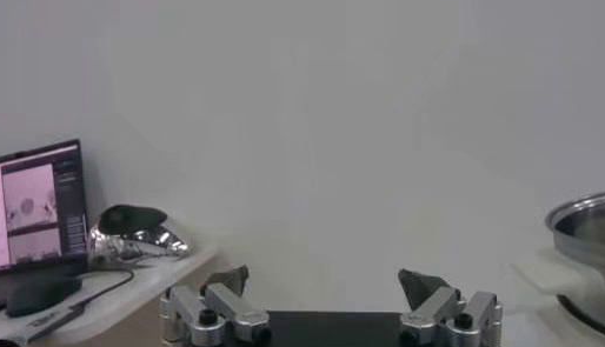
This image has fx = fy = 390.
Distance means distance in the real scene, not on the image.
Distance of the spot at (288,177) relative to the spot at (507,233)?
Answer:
39.6cm.
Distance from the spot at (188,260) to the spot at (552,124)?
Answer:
65.0cm.
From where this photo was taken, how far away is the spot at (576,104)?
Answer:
61.4cm.
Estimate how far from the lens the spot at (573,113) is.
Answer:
61.6cm.
